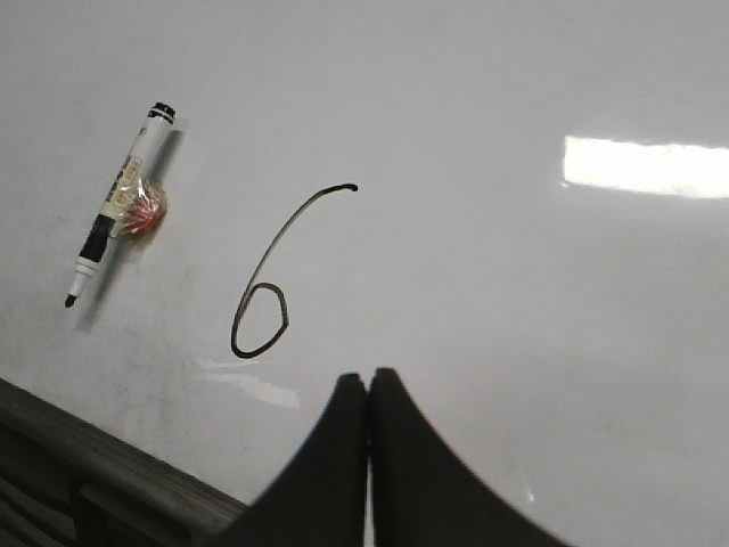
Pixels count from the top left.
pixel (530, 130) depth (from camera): 11 in
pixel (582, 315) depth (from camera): 9 in
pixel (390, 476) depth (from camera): 3 in
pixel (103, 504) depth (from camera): 12 in
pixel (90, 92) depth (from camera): 18 in
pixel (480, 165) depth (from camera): 11 in
